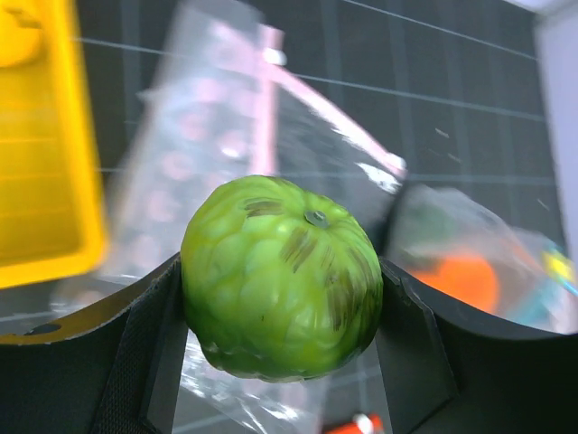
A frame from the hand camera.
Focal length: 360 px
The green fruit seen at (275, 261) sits 10cm from the camera.
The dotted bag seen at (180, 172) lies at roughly 30cm from the camera.
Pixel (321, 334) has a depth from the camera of 10cm.
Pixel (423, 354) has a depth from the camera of 9cm.
